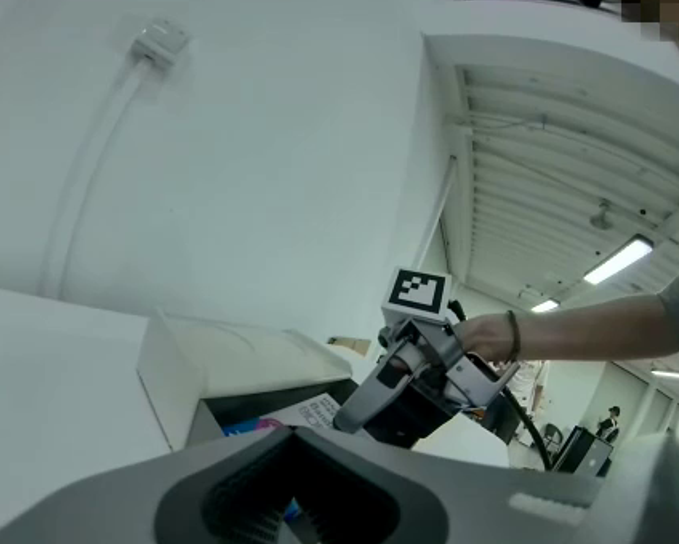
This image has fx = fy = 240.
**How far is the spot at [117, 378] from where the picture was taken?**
About 17.6 centimetres.

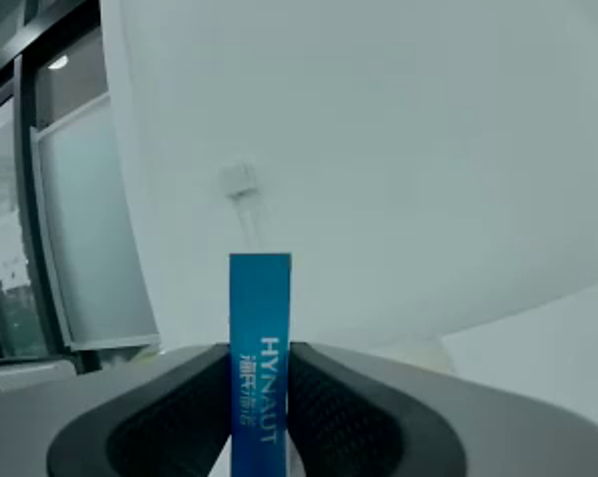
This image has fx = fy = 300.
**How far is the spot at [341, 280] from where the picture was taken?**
About 79.3 centimetres.

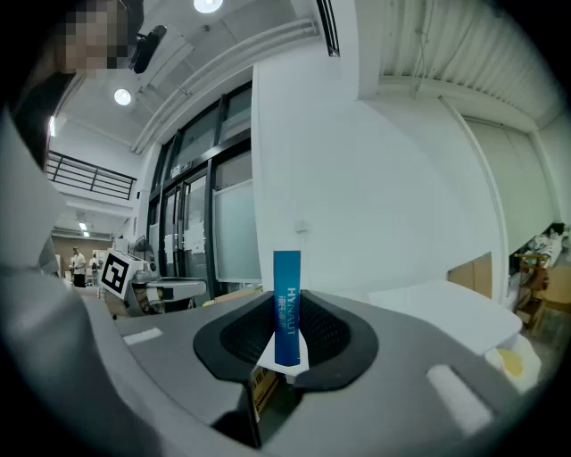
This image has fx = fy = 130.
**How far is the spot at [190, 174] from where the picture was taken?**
About 211.6 centimetres.

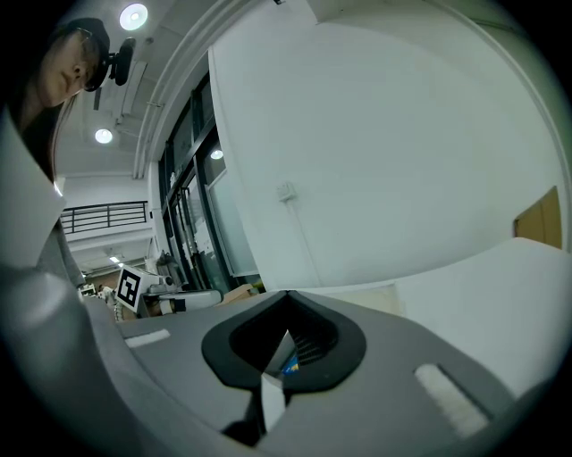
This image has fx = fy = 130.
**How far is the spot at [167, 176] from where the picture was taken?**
About 266.8 centimetres.

